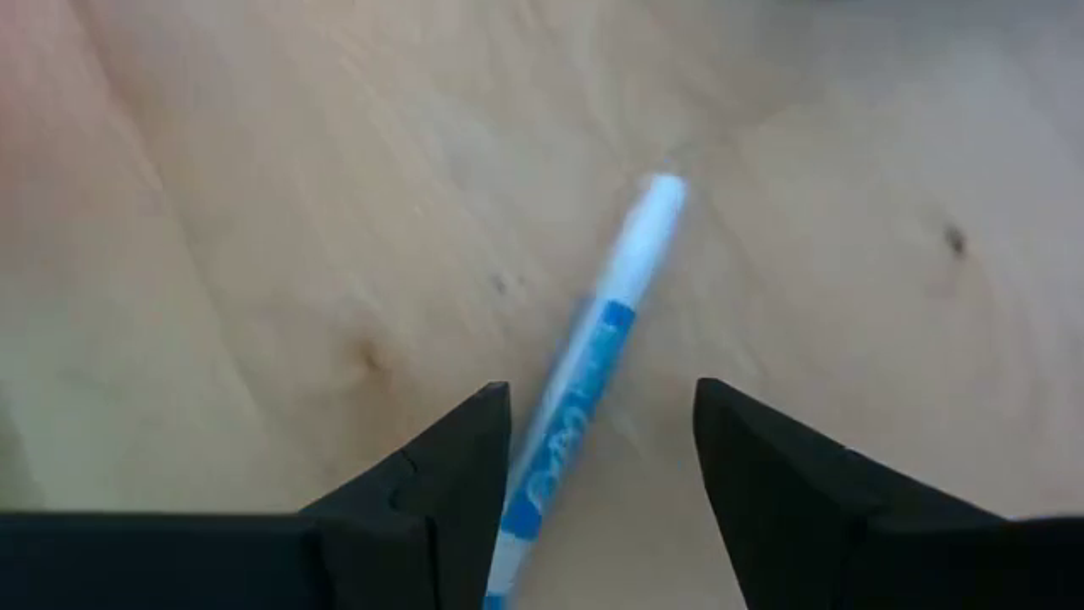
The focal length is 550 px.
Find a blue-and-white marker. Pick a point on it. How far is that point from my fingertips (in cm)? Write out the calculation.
Where the fingertips would meet: at (597, 402), depth ≈ 10.9 cm
Blue-and-white marker: at (583, 366), depth ≈ 11.5 cm
Forward = object depth - fingertip depth = 11.5 - 10.9 = 0.6 cm
Right of the fingertips ≈ -0.2 cm
Down from the fingertips ≈ -0.6 cm
Distance = √(forward² + right² + down²) = √(0.6² + (-0.2)² + (-0.6)²) = 0.9 cm
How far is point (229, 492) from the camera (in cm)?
11.5
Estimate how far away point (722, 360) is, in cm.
11.9
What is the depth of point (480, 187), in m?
0.123
